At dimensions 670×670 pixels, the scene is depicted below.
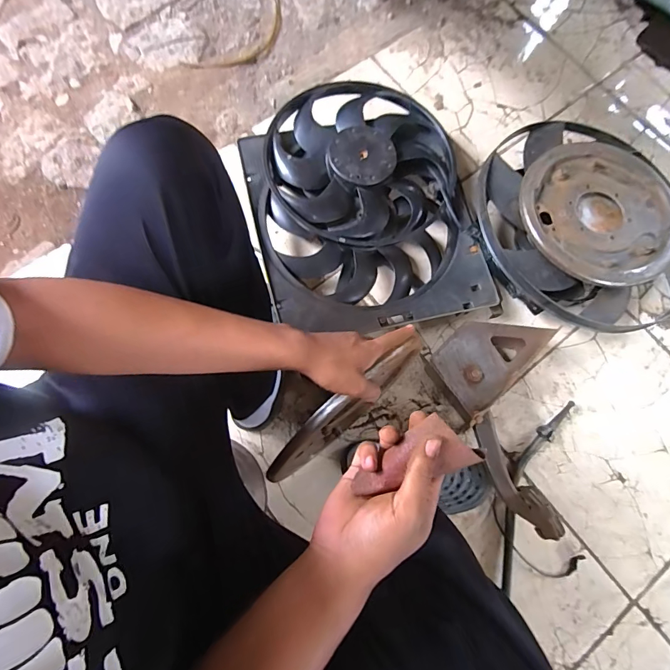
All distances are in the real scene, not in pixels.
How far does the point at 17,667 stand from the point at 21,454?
0.396ft

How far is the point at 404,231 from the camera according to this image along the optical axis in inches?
30.00

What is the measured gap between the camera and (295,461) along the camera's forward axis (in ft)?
2.079

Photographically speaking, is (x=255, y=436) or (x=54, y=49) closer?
(x=255, y=436)

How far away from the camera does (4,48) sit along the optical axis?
92.4 centimetres

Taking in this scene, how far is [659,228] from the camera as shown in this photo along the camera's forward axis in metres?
0.715

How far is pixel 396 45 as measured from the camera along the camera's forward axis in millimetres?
965

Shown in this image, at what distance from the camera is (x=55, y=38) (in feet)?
3.060

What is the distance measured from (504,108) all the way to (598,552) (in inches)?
36.92

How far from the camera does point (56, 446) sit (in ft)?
0.954

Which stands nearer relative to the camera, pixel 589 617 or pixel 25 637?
pixel 25 637

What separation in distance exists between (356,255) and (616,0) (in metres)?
0.936

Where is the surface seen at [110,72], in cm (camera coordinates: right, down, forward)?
(-51.8, -60.8, 94.0)

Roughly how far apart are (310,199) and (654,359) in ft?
2.444

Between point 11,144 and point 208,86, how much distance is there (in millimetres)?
434

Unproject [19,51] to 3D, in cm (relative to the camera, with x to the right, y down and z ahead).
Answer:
(-71.1, -64.1, 92.2)

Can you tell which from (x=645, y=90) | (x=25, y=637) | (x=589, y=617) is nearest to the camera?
(x=25, y=637)

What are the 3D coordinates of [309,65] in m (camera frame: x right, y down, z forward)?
(-0.059, -0.644, 0.956)

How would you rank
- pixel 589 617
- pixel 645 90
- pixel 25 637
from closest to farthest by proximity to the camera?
pixel 25 637 < pixel 589 617 < pixel 645 90

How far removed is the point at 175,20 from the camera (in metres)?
0.981

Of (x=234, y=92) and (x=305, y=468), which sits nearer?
(x=305, y=468)

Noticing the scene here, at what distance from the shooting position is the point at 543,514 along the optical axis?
610 mm

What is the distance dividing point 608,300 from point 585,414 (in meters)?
0.220
